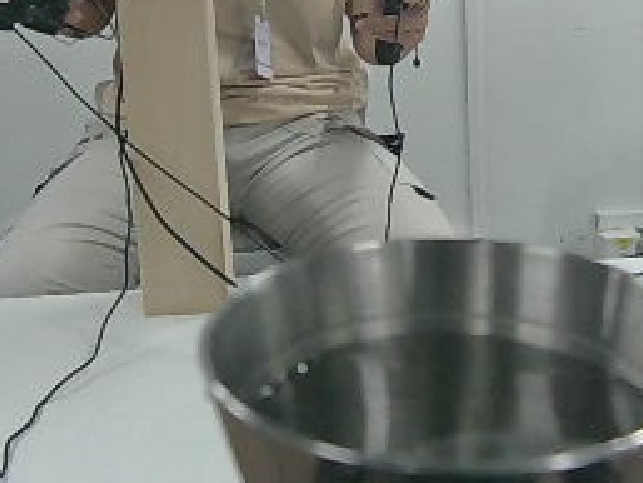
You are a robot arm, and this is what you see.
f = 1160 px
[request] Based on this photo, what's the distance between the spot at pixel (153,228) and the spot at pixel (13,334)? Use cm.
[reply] Somewhere around 18.6 centimetres.
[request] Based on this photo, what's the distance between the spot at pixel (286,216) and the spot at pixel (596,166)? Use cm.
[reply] Somewhere around 127.6 centimetres.
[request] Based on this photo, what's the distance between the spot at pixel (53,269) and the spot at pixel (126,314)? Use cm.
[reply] Somewhere around 17.2 centimetres.
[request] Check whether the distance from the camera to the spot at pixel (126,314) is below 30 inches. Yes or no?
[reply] no
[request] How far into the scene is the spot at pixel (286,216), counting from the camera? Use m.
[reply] About 1.586 metres from the camera.
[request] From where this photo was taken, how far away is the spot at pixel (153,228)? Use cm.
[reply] The camera is 127.0 centimetres from the spot at pixel (153,228).
